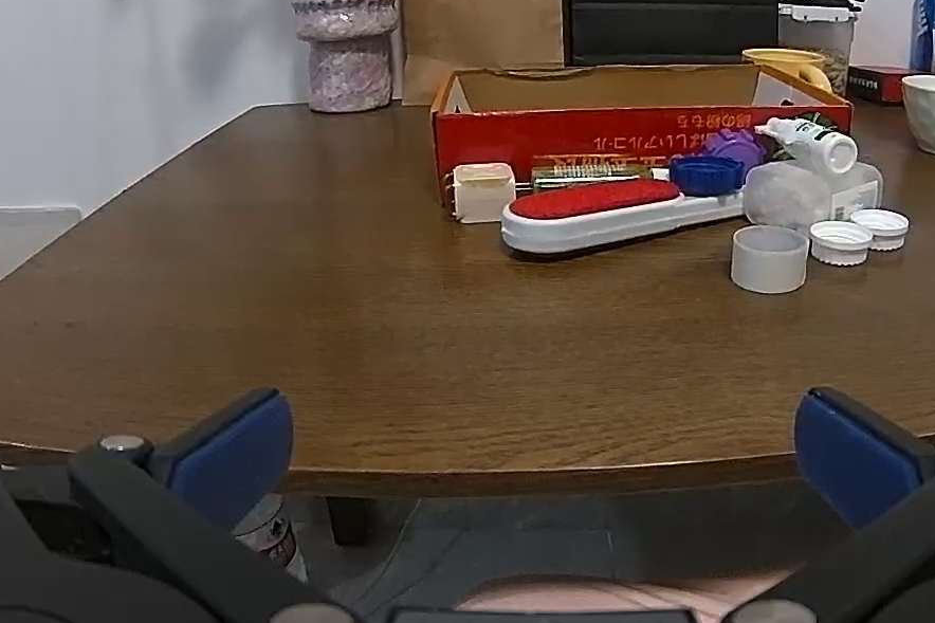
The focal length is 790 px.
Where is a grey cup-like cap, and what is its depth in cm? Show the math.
Location: (768, 259)
Edge pixels: (731, 256), (806, 263)
Span in the image = √((806 - 731)² + (263 - 256)²) = 75 px
True span ≈ 4.4 cm
Distance = focal length × true span / span in the image = 790 × 4.4 / 75 = 46.3 cm
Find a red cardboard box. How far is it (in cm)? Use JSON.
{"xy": [636, 125], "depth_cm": 59.2}
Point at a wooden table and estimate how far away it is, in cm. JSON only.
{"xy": [340, 321], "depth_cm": 42.0}
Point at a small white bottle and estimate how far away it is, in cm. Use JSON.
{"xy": [810, 141], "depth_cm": 51.5}
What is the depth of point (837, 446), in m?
0.120
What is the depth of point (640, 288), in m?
0.456
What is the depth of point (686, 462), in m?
0.297
